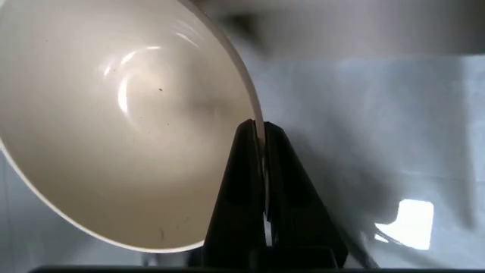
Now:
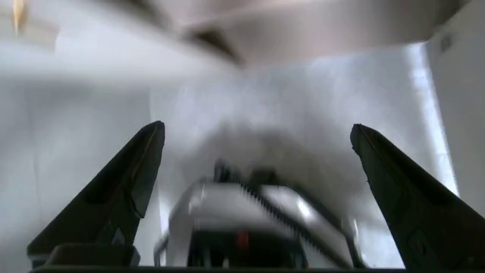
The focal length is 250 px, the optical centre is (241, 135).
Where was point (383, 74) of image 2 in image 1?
[426, 84]
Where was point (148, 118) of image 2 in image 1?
hidden
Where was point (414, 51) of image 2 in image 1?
[469, 60]
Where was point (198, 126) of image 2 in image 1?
hidden
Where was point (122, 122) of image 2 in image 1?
hidden
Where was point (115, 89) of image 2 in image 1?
hidden
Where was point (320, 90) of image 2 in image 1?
[348, 94]
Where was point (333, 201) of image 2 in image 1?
[346, 217]
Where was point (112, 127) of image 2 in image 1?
hidden
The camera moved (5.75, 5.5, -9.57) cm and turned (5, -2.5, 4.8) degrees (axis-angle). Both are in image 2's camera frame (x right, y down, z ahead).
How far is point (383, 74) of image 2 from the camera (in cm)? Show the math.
Same point in image 1: (426, 84)
Lens distortion: small
Without the rotation = (426, 84) rotated by (-5, 2.5, -4.8) degrees = (436, 89)
Disparity in x = 436 − 383 = 53 px
Pixels from centre = 436 − 241 = 195 px
Depth = (focal length × move right − pixels from centre × move ahead) ÷ disparity = (250 × 5.75 − 195 × (-9.57)) ÷ 53 = (1437.5 − (-1866.15)) ÷ 53 = 3303.65 ÷ 53 = 62.3 cm
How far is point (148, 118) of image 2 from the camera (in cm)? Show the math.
Same point in image 1: hidden, so can't triangulate
Depth ≈ 90.6 cm
